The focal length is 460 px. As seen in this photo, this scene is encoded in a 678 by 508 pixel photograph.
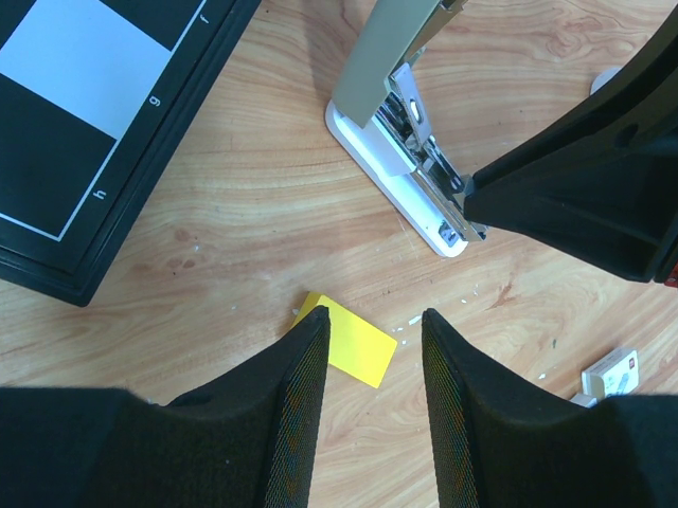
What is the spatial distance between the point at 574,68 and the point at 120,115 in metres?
0.312

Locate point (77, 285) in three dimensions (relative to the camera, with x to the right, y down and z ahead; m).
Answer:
(-0.079, 0.010, 0.144)

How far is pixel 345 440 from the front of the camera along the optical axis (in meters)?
0.220

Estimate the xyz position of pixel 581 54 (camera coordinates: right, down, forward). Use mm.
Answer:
(181, -150, 328)

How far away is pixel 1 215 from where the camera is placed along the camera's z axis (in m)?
0.136

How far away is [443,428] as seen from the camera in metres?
0.091

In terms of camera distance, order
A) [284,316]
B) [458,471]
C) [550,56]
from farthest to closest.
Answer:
1. [550,56]
2. [284,316]
3. [458,471]

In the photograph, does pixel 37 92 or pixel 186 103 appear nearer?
pixel 37 92

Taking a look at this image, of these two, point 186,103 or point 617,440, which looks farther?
point 186,103

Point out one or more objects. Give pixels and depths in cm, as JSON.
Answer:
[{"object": "flat yellow block", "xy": [349, 341], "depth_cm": 20.6}]

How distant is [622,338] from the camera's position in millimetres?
362

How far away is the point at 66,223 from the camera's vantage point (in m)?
0.144

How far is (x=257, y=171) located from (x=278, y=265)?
0.133 feet

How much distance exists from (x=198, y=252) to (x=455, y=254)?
136 millimetres

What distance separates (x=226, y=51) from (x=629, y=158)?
0.145 m

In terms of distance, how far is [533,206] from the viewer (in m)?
0.181

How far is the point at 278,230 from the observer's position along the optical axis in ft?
0.661

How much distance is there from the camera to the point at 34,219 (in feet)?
0.457
